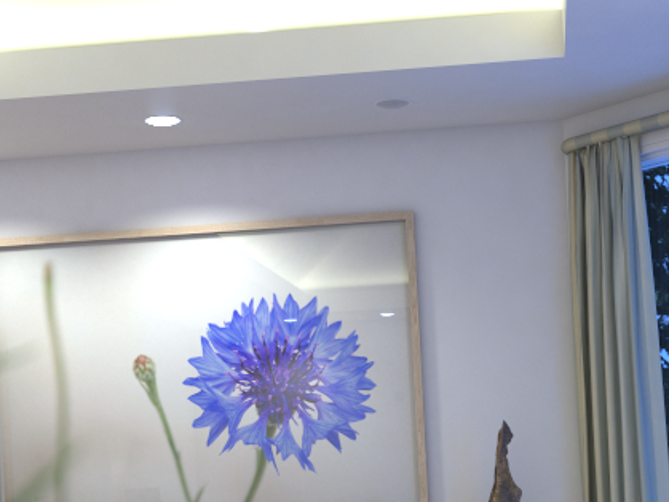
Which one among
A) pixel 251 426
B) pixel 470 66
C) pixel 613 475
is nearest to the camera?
pixel 470 66

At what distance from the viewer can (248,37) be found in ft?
15.4

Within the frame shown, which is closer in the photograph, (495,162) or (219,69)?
(219,69)

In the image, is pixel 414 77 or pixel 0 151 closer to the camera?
pixel 414 77

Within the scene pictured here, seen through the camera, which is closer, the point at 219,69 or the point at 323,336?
the point at 219,69

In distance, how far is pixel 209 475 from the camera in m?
5.33

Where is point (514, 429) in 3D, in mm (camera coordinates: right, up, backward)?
(669, -657, -5193)

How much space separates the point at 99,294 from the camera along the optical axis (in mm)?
5499

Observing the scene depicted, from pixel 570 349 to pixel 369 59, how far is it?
4.46 ft

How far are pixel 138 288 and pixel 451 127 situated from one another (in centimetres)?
133

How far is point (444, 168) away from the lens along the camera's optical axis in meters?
5.37

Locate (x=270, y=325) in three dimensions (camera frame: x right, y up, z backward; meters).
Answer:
(-0.24, -0.28, -5.38)

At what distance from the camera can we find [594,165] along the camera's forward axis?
201 inches

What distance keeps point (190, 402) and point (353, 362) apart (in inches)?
25.2

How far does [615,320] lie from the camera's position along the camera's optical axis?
4.99 metres

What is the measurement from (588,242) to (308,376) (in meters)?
1.16

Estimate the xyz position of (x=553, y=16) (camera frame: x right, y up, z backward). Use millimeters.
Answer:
(691, 730, -4538)

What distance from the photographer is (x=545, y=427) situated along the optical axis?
5178 mm

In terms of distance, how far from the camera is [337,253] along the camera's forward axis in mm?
5379

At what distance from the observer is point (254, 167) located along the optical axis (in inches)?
216

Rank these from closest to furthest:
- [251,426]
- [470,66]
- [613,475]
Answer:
[470,66] < [613,475] < [251,426]

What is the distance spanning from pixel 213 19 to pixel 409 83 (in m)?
0.67

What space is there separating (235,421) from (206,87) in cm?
132
